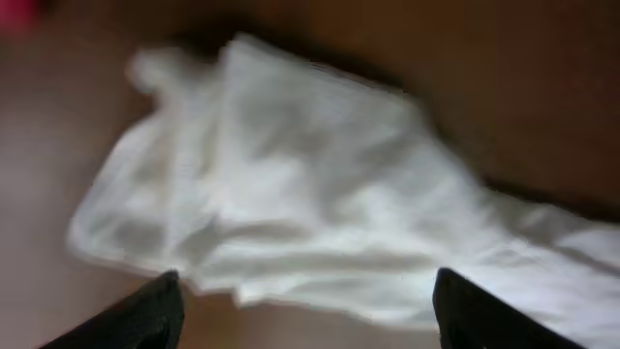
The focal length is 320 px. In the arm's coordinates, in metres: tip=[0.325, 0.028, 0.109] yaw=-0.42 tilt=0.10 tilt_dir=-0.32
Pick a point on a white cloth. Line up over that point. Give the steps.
White cloth: pixel (285, 188)
Where the gripper would land: (292, 146)
Gap right in the picture ≈ -0.005 m
Gap up in the picture ≈ -0.030 m
Picture right, in the arm's axes = (cos(yaw), sin(yaw)) = (cos(-0.42), sin(-0.42)) = (0.913, -0.408)
Picture up, in the arm's axes = (-sin(yaw), cos(yaw)) = (0.408, 0.913)
Move = gap right · picture right + gap up · picture up = -0.005 · (0.913, -0.408) + (-0.030) · (0.408, 0.913) = (-0.017, -0.025) m
New position = tip + move = (0.325, 0.028) + (-0.017, -0.025) = (0.308, 0.003) m
Length of the move = √((-0.017)² + (-0.025)²) = 0.030 m
Lined up before the move (within 0.02 m)? 0.030 ≥ 0.02, so no
